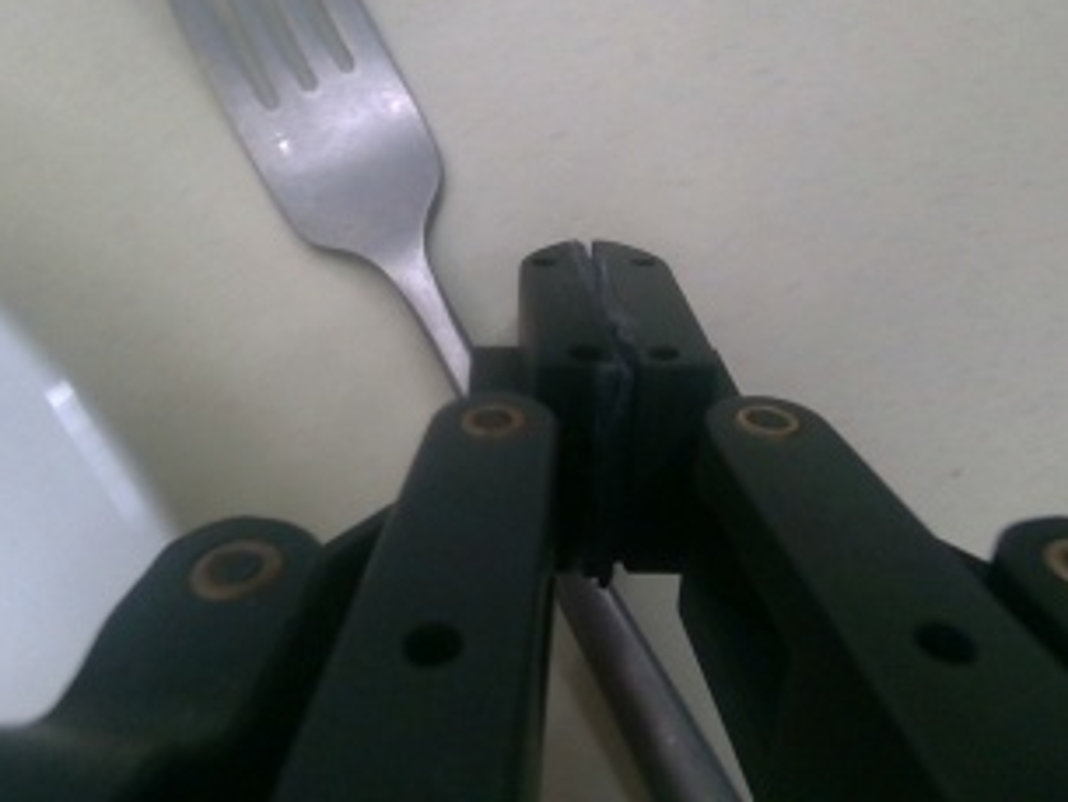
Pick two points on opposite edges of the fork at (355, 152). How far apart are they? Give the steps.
Actual size ≈ 2.3 cm
Endpoints: (274, 196), (422, 117)
Size in pixels = √((422 - 274)² + (196 - 117)²) = 168 px
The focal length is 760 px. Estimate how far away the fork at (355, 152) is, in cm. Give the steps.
Depth = focal length × actual size / size in pixels = 760 × 2.3 / 168 = 10.4 cm
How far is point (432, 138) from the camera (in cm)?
10.6
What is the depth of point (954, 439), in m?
0.115
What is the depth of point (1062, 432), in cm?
11.7
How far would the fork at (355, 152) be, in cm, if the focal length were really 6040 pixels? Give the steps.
Depth = focal length × actual size / size in pixels = 6040 × 2.3 / 168 = 82.7 cm
